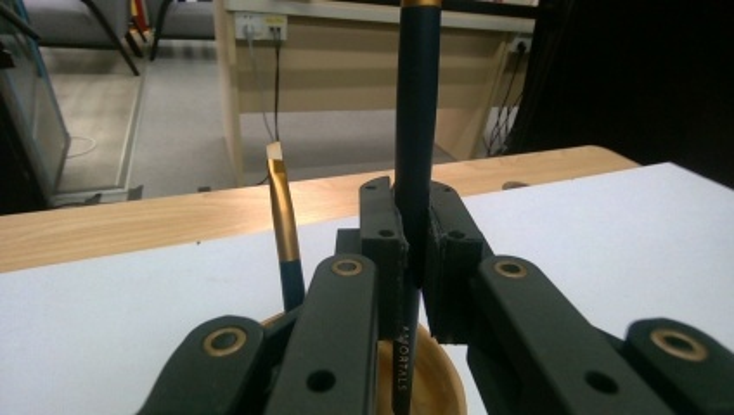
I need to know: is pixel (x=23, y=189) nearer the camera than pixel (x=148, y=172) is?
Yep
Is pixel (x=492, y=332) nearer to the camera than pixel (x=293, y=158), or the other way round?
Pixel (x=492, y=332)
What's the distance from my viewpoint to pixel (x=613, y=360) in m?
Approx. 0.05 m
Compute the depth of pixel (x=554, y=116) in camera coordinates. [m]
Approx. 1.35 m
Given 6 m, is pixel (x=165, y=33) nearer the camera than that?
Yep
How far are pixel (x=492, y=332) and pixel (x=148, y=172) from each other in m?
Approx. 1.91 m
